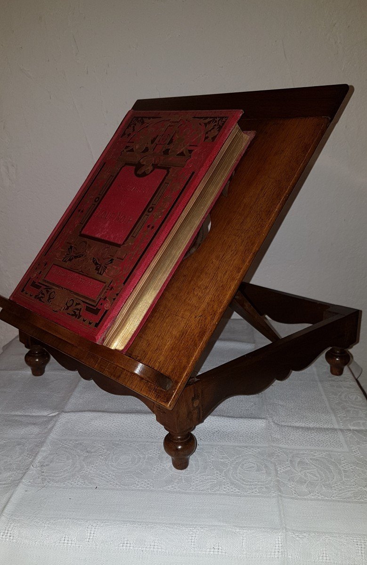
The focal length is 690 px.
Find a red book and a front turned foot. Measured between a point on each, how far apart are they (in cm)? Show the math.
Red book: pixel (129, 222), depth ~ 68.3 cm
Front turned foot: pixel (180, 448), depth ~ 65.3 cm
Offset across the image ~ 22.2 cm
Depth offset = 68.3 - 65.3 = 3.0 cm
Straight-line distance = sqrt(offset across the image**2 + depth offset**2) = sqrt(22.2**2 + 3.0**2) = 22.4 cm
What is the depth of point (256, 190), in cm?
65.5
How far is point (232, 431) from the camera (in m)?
0.72
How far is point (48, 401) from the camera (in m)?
0.79
